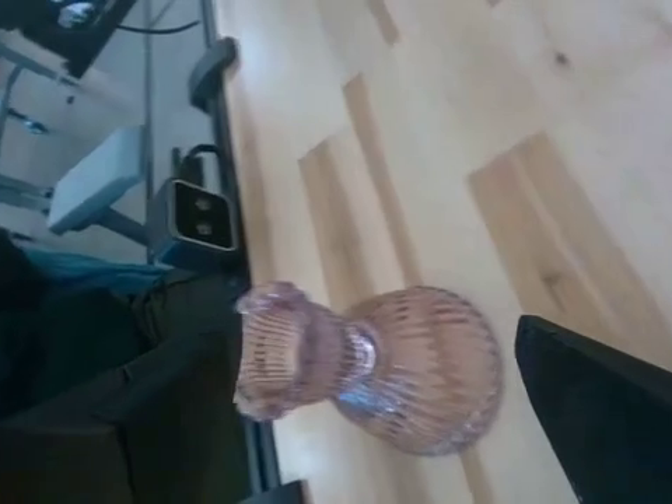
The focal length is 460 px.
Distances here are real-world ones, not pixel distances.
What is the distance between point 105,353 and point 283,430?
44.9 centimetres

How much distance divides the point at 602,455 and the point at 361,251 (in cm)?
16.3

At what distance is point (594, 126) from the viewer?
17.5cm

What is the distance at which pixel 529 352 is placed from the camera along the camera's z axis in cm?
10.0

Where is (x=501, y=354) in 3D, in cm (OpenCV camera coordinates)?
(6.4, 4.0, 17.5)

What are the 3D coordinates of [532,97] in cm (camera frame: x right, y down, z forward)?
(8.4, -6.6, 19.4)

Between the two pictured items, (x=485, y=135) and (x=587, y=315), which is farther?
(x=485, y=135)

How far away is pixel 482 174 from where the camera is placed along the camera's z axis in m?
0.20

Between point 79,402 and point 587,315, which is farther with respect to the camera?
point 587,315

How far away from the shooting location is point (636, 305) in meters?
0.15

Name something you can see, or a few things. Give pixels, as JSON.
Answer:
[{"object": "pinkish glass candle stick holder", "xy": [371, 366]}]

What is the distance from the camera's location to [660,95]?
0.534 ft

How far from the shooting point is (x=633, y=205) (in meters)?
0.16

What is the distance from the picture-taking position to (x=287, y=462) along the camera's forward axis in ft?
0.75

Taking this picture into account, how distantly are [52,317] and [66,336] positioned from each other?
3.6 cm

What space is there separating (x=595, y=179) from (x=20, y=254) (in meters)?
0.77

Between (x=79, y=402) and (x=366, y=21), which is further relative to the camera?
(x=366, y=21)

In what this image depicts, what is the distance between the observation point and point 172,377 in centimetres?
7.2
